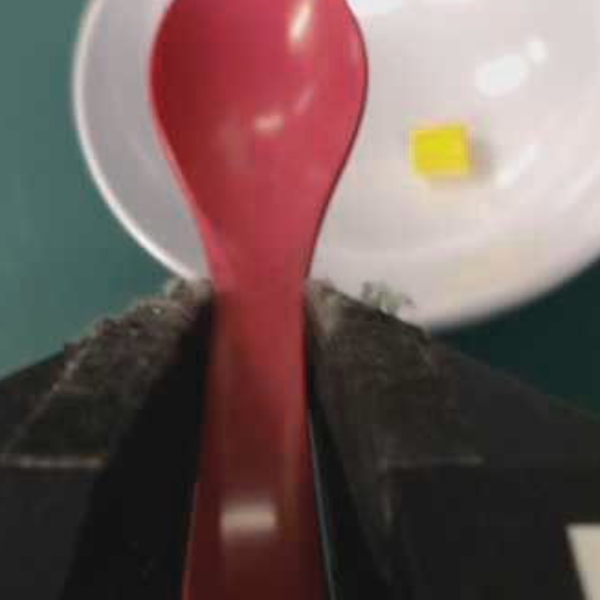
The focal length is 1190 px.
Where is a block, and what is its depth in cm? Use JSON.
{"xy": [437, 147], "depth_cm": 33.8}
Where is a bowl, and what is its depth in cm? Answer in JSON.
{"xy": [577, 28], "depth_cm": 33.2}
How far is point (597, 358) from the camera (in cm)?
32.5
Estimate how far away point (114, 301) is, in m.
0.353
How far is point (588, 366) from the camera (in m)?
0.324
